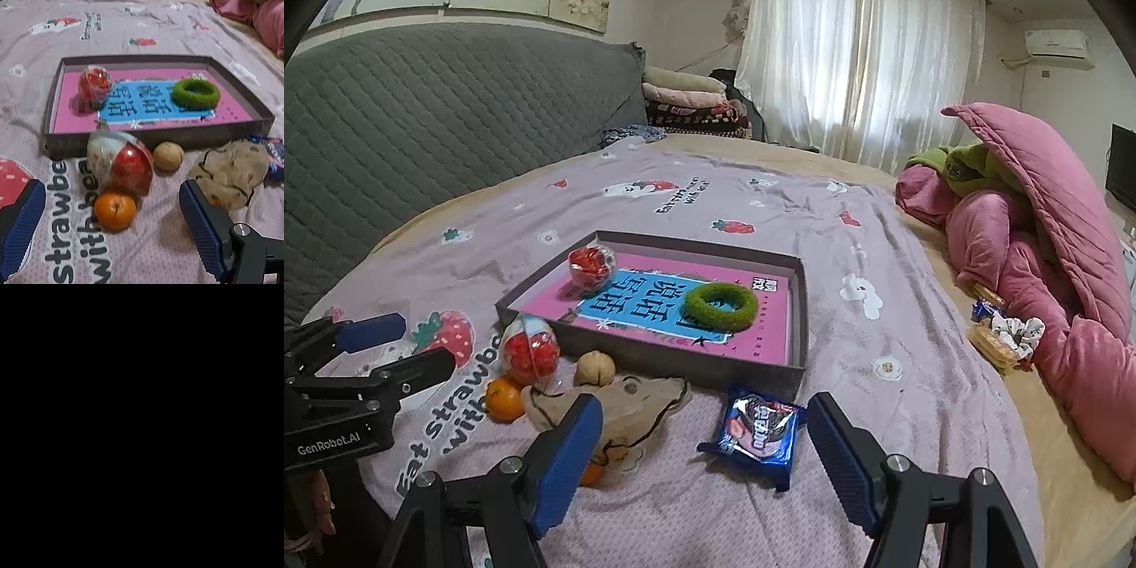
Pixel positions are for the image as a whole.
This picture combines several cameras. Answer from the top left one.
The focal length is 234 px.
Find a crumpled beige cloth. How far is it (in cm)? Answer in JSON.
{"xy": [230, 171], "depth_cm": 17.3}
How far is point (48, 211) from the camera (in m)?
0.205
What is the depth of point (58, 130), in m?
0.290
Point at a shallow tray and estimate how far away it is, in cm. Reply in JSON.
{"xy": [156, 138], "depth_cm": 25.7}
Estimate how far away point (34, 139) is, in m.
0.279
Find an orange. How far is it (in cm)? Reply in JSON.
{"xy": [115, 211], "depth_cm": 19.3}
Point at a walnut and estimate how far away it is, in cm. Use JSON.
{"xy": [168, 156], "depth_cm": 23.8}
